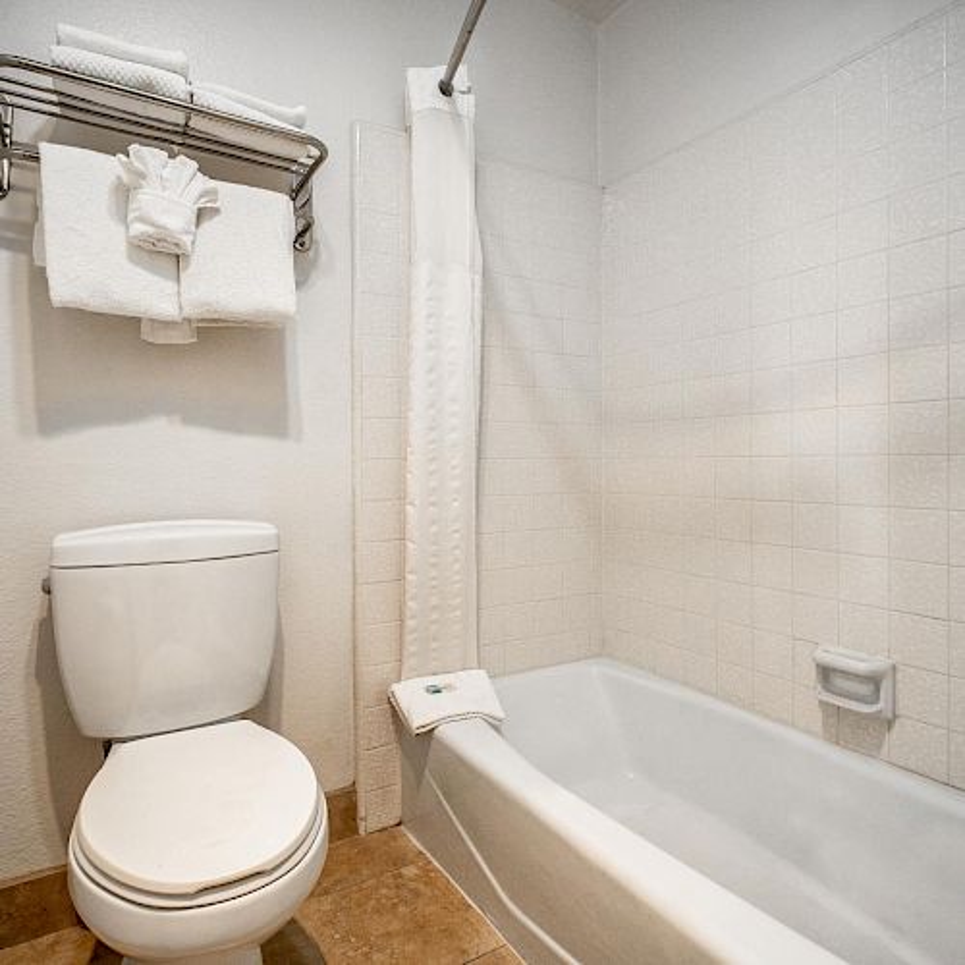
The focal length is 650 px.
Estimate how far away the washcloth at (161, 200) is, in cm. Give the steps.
Endpoints: (163, 150), (163, 254)
Physical size ~ 21.1 cm
Size in pixels = 254 - 150 = 104 px
Distance = focal length * physical size / size in pixels = 650 * 21.1 / 104 = 131.9 cm
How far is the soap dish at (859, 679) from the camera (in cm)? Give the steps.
Endpoints: (815, 673), (895, 691)
Physical size ~ 18.0 cm
Size in pixels = sqrt((895 - 815)**2 + (691 - 673)**2) = 82 px
Distance = focal length * physical size / size in pixels = 650 * 18.0 / 82 = 142.7 cm
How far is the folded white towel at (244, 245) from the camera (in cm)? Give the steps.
Endpoints: (236, 183), (236, 324)
Physical size ~ 30.9 cm
Size in pixels = 324 - 183 = 141 px
Distance = focal length * physical size / size in pixels = 650 * 30.9 / 141 = 142.4 cm
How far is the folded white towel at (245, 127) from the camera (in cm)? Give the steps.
Endpoints: (190, 116), (318, 149)
Physical size ~ 28.7 cm
Size in pixels = sqrt((318 - 190)**2 + (149 - 116)**2) = 132 px
Distance = focal length * physical size / size in pixels = 650 * 28.7 / 132 = 141.3 cm
